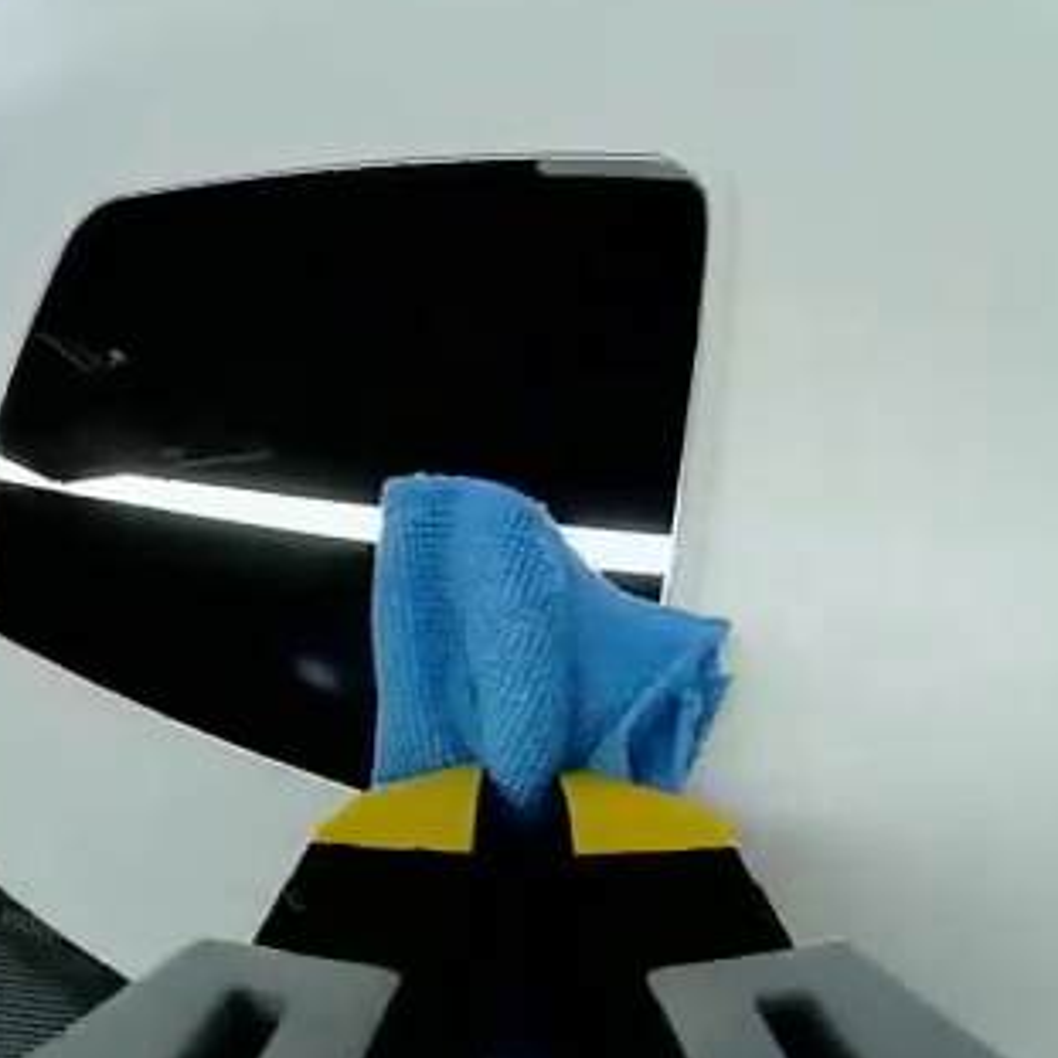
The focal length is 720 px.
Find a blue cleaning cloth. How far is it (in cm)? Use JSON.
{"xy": [529, 665], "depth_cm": 10.7}
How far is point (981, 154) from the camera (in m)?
0.15
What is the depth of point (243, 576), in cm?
15.7
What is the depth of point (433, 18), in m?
0.22
